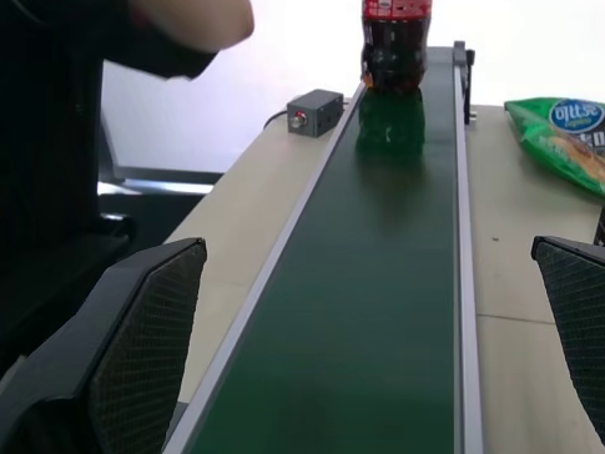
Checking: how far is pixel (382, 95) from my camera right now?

17.3 inches.

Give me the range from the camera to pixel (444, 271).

8.7 inches.

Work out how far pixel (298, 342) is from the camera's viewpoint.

7.5 inches.

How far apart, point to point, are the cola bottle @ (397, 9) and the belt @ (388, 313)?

11.7 inches.

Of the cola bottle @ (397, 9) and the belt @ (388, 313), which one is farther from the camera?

The cola bottle.

